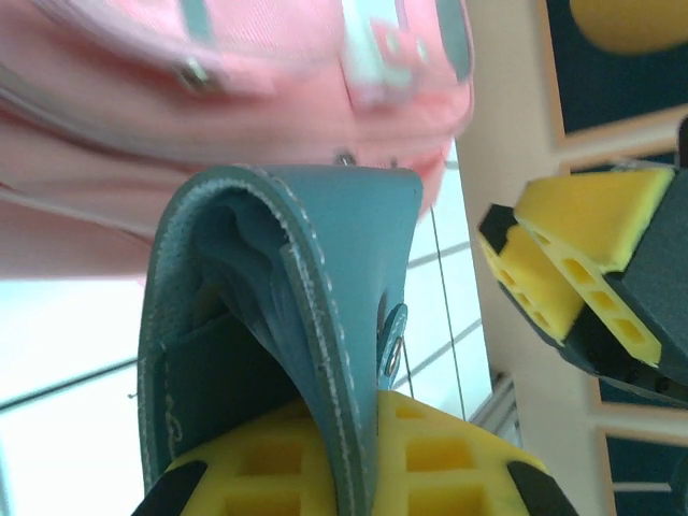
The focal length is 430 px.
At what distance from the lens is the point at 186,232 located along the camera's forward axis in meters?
0.066

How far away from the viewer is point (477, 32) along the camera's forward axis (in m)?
0.569

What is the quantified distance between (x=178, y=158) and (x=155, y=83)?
0.025 meters

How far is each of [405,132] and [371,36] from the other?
2.53 inches

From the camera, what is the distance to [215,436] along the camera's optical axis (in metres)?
0.074

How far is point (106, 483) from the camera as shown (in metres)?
0.192

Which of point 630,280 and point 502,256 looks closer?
point 630,280

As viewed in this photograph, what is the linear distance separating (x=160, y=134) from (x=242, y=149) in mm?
34

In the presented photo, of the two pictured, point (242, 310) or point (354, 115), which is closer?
point (242, 310)

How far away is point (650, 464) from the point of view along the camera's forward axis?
53.2 cm

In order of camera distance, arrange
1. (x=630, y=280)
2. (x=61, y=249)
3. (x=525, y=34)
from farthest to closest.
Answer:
(x=525, y=34) > (x=61, y=249) > (x=630, y=280)

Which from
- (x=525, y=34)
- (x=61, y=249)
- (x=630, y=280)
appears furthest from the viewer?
(x=525, y=34)

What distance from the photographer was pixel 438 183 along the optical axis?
354 mm

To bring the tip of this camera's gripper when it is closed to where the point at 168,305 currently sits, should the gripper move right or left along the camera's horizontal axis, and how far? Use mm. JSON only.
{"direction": "left", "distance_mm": 30}

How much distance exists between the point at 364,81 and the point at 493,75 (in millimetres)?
428

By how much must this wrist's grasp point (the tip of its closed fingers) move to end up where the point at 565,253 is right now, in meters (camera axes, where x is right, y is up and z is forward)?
(0.067, 0.036, 0.035)

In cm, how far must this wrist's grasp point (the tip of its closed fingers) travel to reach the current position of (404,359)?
31.4

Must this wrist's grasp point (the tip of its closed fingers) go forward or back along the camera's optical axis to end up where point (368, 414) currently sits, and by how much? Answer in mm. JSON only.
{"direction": "back", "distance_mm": 34}

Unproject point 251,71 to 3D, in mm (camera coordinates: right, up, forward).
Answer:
(-32, 67, 149)

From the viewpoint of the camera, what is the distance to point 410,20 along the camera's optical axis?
0.266 m

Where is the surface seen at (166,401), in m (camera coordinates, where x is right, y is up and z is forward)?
(-0.029, -0.023, 0.070)

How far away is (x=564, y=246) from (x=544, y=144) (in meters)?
0.484

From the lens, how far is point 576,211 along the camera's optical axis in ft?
0.418

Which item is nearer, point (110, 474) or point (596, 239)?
point (596, 239)

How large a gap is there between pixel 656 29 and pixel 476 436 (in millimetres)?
587

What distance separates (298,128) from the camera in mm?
186

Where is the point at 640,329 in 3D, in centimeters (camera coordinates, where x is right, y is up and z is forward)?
(8.6, -2.0, 12.1)
